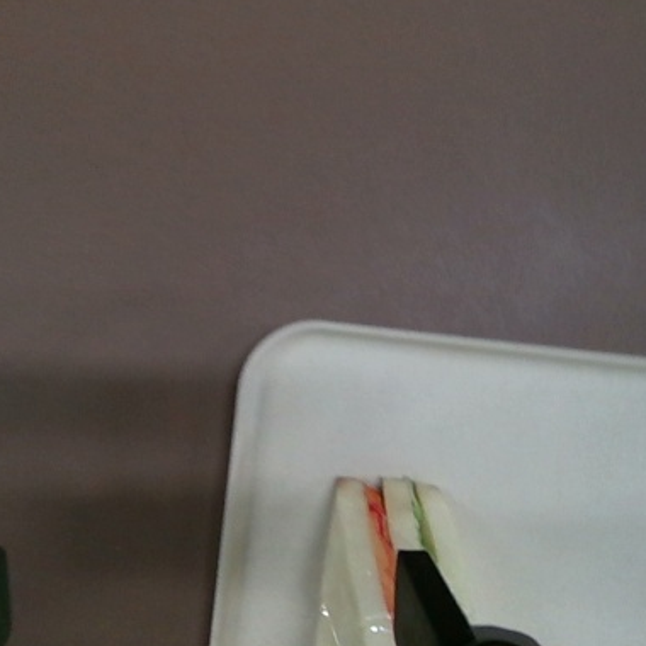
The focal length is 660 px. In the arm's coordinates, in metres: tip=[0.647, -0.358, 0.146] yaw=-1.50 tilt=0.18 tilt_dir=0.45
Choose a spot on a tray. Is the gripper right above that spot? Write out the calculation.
Tray: at (619, 487)
Spot straight below the gripper: (249, 462)
Offset right in the image ≈ 0.167 m
Offset up in the image ≈ -0.013 m
Image right, in the arm's axes = (cos(yaw), sin(yaw)) = (cos(-1.50), sin(-1.50)) = (0.071, -0.997)
Image up, in the arm's axes = (-sin(yaw), cos(yaw)) = (0.997, 0.071)
Move = offset right * image right + offset up * image up = 0.167 * (0.071, -0.997) + (-0.013) * (0.997, 0.071) = (-0.001, -0.167) m
Goal = tip + move = (0.647, -0.358) + (-0.001, -0.167) = (0.646, -0.525) m
Length of the move = sqrt((-0.001)^2 + (-0.167)^2) = 0.167 m
Lined up (within 0.02 m)? 0.167 >= 0.02, so no
